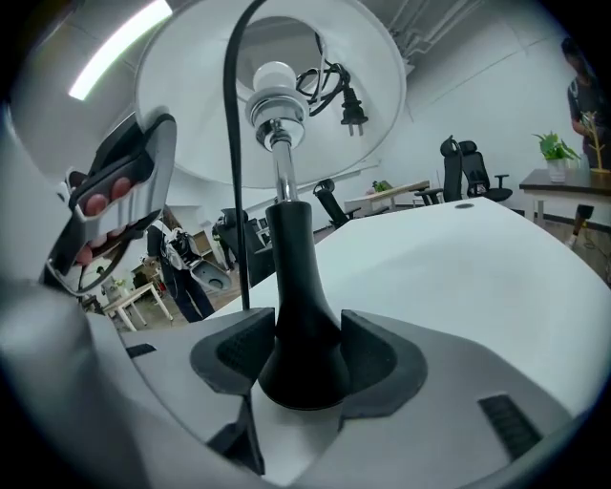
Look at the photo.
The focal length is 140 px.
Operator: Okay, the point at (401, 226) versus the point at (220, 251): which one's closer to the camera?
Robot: the point at (401, 226)
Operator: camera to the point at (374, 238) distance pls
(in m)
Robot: 0.39 m
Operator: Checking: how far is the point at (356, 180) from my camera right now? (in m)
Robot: 4.23 m
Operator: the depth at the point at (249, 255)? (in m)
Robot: 1.11 m
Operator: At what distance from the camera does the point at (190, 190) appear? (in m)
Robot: 3.53 m
